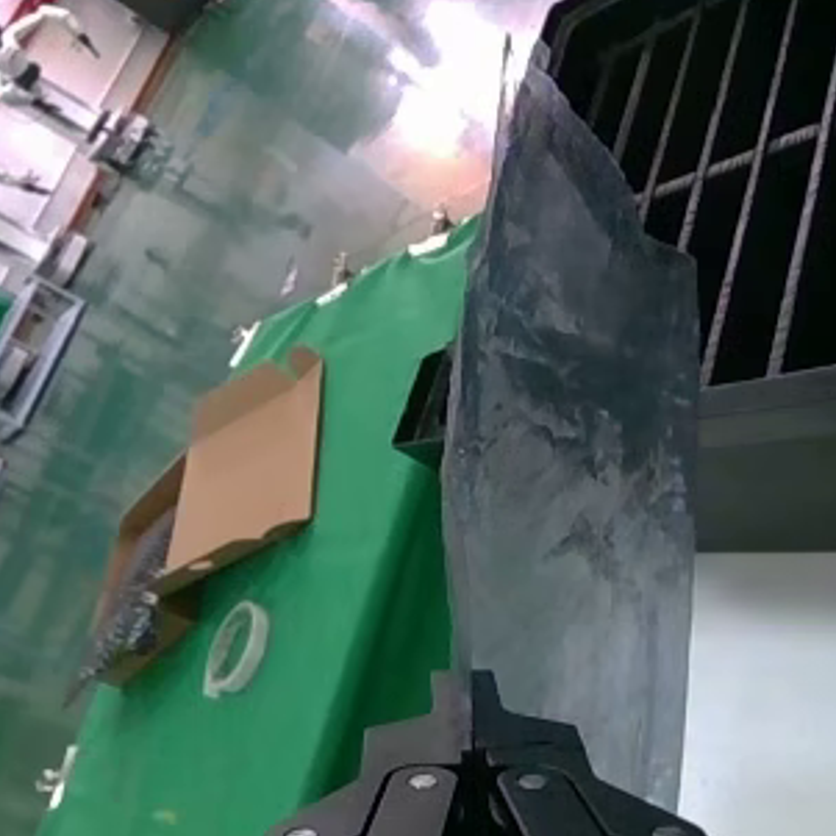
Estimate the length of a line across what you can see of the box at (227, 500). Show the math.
Real span ≈ 43.8 cm
Edge pixels: (109, 682), (320, 359)
Span in pixels = √((320 − 109)² + (682 − 359)²) = 386 px
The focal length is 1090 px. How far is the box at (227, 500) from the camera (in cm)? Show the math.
Depth = focal length × real span / span in pixels = 1090 × 43.8 / 386 = 123.7 cm
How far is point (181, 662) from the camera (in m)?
1.15
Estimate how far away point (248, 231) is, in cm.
478.5
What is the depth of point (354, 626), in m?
0.92
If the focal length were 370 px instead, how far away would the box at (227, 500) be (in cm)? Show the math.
Depth = focal length × real span / span in pixels = 370 × 43.8 / 386 = 42.0 cm
